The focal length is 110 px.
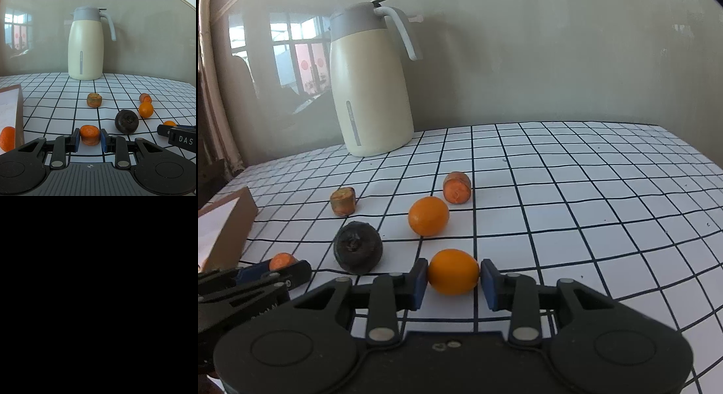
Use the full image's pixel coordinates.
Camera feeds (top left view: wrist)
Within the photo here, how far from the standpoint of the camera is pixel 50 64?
18.95 inches

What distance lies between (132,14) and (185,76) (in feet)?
1.632

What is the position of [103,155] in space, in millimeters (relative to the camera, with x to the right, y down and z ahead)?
(9, 80, 142)

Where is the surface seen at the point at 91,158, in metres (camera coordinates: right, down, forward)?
(-0.009, 0.082, 0.136)

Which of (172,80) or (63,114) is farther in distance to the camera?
(172,80)

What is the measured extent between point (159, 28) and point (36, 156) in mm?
650

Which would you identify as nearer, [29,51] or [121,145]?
[121,145]

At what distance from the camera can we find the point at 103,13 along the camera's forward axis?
1.020ft

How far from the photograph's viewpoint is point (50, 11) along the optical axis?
365 mm

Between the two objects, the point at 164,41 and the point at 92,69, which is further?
the point at 164,41

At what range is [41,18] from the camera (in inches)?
14.75

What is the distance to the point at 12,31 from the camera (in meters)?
0.371

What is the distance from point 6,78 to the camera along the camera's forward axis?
40.3cm

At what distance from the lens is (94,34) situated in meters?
0.332

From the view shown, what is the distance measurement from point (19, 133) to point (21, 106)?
0.096m

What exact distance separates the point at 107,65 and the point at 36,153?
491mm

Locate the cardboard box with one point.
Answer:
(19, 114)

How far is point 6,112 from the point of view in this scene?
0.194 m
